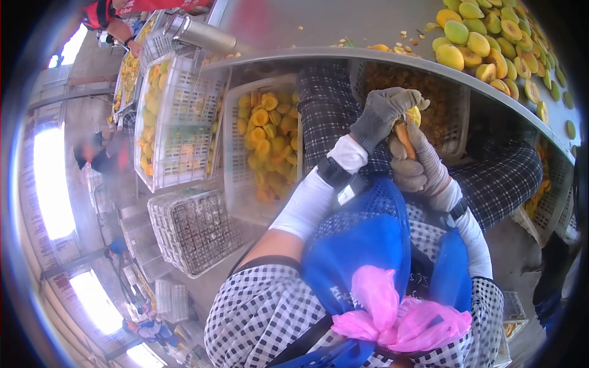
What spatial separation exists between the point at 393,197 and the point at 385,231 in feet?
0.20

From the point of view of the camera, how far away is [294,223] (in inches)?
12.53

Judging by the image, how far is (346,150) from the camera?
0.29 meters

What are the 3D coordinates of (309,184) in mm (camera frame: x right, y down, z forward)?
(12, -6, 320)

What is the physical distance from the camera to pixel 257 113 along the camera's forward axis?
63.2 centimetres

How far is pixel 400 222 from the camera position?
220 millimetres

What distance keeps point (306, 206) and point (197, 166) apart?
63.0 cm

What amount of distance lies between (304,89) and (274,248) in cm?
33.2

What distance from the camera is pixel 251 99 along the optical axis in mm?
675

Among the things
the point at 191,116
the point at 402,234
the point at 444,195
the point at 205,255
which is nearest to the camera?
the point at 402,234

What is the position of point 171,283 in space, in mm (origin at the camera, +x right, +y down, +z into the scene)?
(-1539, 1110, 1599)

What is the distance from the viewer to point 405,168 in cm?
25.5

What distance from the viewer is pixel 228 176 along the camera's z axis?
29.08 inches

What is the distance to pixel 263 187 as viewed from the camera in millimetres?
859

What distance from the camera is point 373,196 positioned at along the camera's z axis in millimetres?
243

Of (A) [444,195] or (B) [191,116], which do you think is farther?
(B) [191,116]

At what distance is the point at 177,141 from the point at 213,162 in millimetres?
203

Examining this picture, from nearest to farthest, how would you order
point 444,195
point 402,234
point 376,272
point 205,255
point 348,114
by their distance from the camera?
point 376,272 → point 402,234 → point 444,195 → point 348,114 → point 205,255

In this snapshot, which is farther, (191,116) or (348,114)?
(191,116)

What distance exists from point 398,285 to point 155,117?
2.932ft

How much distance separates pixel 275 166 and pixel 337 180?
0.50m

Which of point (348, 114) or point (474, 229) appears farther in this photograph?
point (348, 114)

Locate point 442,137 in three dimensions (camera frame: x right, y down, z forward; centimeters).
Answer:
(48.7, -18.0, 50.6)
